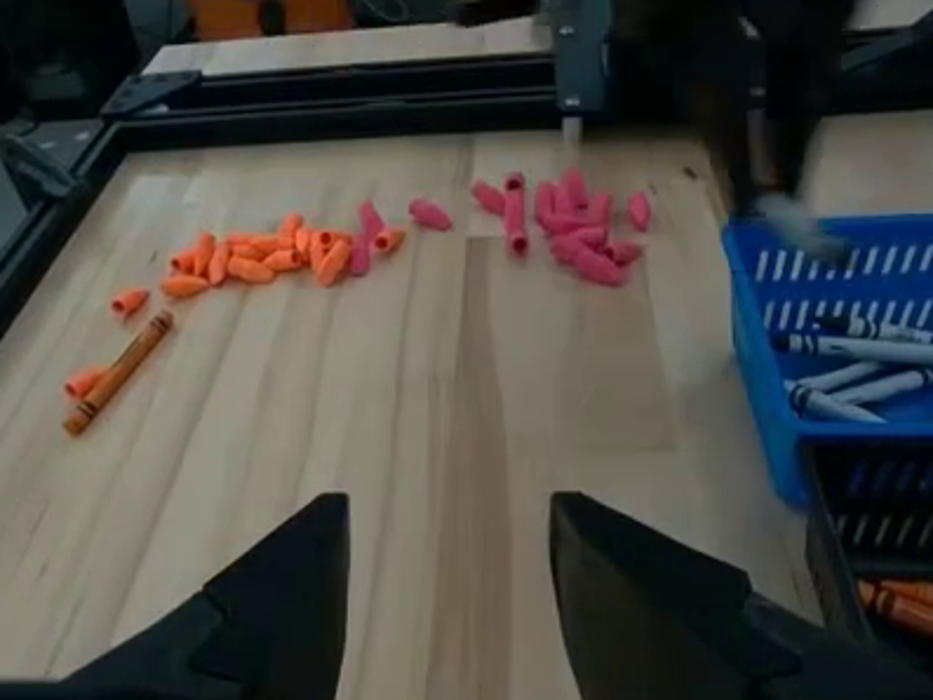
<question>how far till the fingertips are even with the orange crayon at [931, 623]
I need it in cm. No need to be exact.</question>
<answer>Along the tool axis, the orange crayon at [931, 623] sits beyond the tool tip by 10 cm.</answer>
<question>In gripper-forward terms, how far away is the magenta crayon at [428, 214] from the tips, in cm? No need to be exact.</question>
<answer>For the fingertips to be even with the magenta crayon at [428, 214], the arm must advance 34 cm.</answer>
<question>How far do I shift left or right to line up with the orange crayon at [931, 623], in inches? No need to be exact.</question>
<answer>Lining my fingers up with the orange crayon at [931, 623] takes a sideways move of 6 in to the right.</answer>
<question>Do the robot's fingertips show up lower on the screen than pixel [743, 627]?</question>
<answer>No.</answer>
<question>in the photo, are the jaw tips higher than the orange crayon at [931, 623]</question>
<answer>Yes.</answer>
